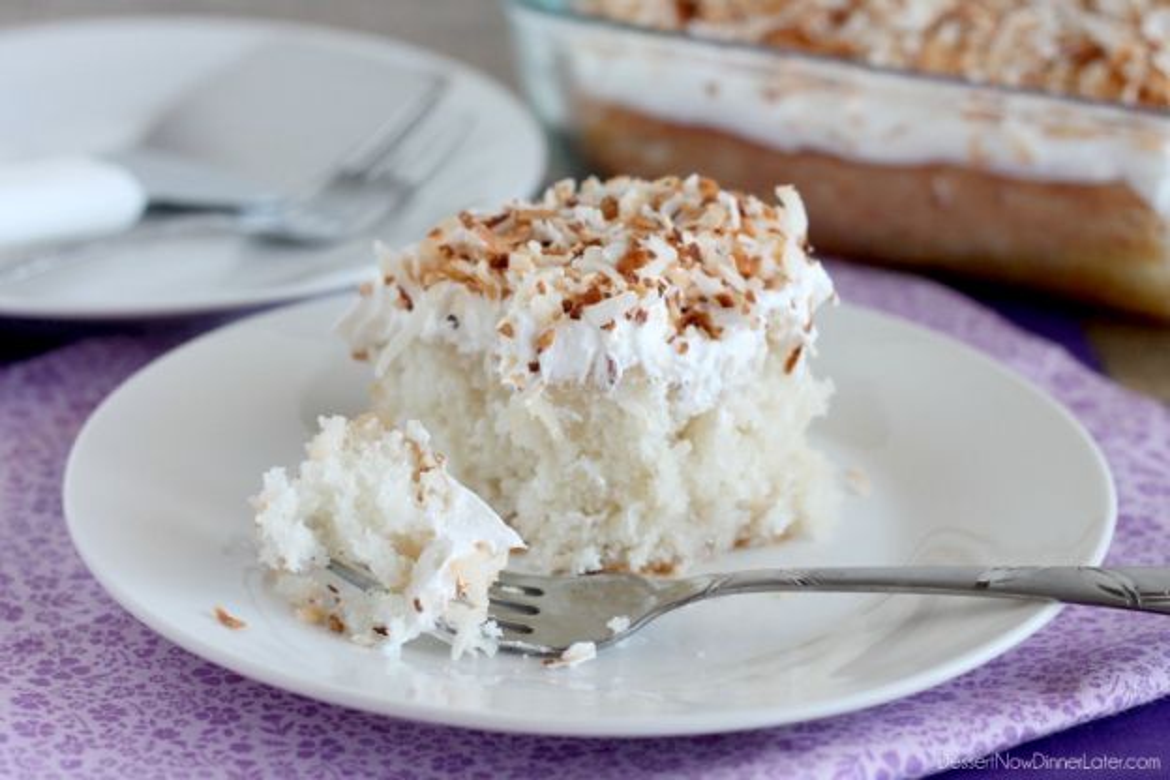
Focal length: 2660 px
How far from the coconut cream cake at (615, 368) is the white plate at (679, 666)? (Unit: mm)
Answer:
Best guess: 53 mm.
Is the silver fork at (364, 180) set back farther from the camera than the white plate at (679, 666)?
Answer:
yep
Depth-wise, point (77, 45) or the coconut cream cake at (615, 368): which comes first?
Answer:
That's the coconut cream cake at (615, 368).
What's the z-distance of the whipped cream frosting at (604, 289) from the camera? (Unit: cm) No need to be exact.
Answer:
The camera is 45 cm from the whipped cream frosting at (604, 289).
